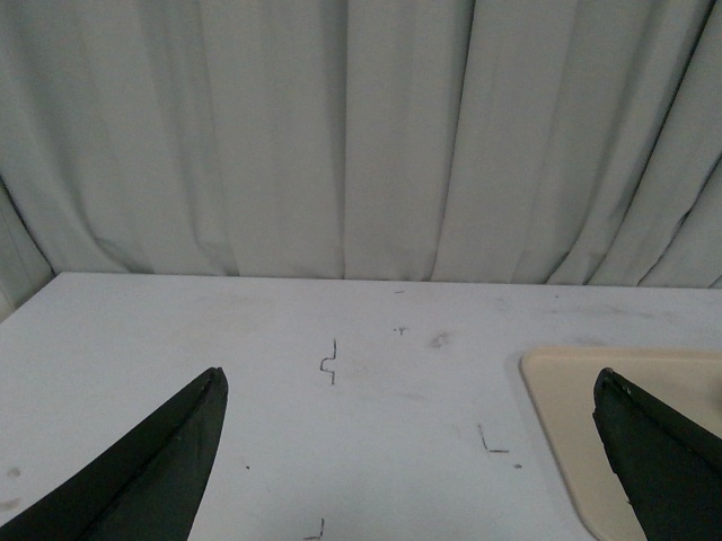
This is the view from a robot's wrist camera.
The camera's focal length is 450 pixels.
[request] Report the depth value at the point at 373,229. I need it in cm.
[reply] 55.8 centimeters
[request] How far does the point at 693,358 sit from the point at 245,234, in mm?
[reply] 537 millimeters
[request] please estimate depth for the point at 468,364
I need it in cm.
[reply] 48.1 centimeters
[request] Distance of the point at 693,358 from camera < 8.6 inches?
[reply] no
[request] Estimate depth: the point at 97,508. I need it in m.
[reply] 0.061 meters
